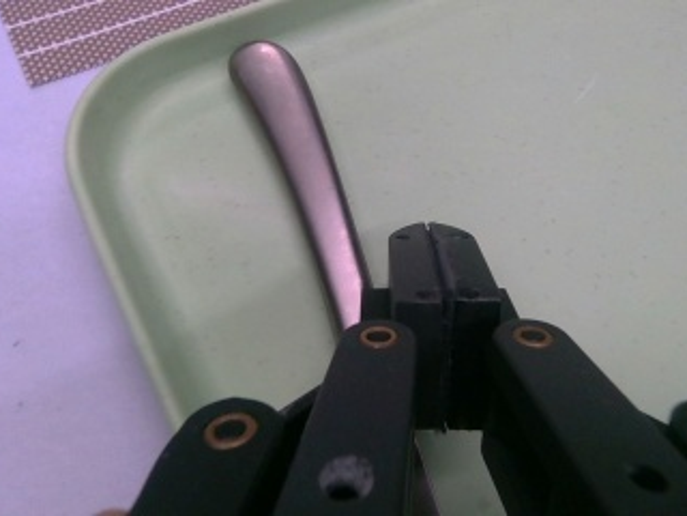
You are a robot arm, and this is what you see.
the metal utensil handle at x=301, y=162 further than 20 cm from cam
Answer:
no
When you look at this picture and think about how far things are from the camera, which would you say is nearer, pixel x=486, y=87 or pixel x=269, y=241?
Answer:
pixel x=269, y=241
So is pixel x=194, y=398 further from the camera than 18 cm, would you say?
Answer:
no
For this image, determine the depth of pixel x=301, y=123. (in cm)
Answer:
12.7
